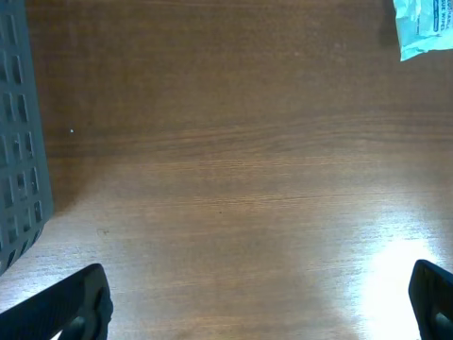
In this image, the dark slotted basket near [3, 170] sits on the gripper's left.
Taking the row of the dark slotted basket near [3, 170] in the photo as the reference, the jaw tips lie below it.
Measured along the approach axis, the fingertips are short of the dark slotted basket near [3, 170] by 0.176 m.
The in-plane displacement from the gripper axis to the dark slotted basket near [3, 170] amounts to 0.235 m left and 0.049 m down.
